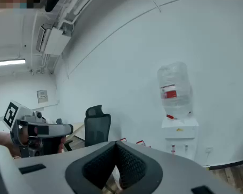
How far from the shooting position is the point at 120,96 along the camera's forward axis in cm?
108.0

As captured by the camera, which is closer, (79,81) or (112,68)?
(112,68)

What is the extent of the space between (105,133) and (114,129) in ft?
1.010

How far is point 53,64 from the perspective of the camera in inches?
100.16

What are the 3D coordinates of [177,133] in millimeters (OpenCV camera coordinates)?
(436, 272, 522)

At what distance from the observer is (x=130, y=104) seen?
100.0cm

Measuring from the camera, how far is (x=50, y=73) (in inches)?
112.20

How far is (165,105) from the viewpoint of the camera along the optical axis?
25.37 inches

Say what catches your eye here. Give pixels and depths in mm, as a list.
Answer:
- dispenser [177,126]: 525 mm

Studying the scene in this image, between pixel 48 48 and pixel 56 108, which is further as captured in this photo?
pixel 56 108

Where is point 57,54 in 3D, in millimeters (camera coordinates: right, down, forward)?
(-1871, -1310, 1857)

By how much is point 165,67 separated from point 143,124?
0.668 m

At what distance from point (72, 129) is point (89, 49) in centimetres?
164.7

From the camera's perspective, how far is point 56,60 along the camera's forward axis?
2397 millimetres

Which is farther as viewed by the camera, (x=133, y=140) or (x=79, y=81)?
(x=79, y=81)

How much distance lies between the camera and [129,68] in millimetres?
956

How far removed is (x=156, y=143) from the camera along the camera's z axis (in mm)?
841

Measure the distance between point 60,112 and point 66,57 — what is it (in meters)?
2.286
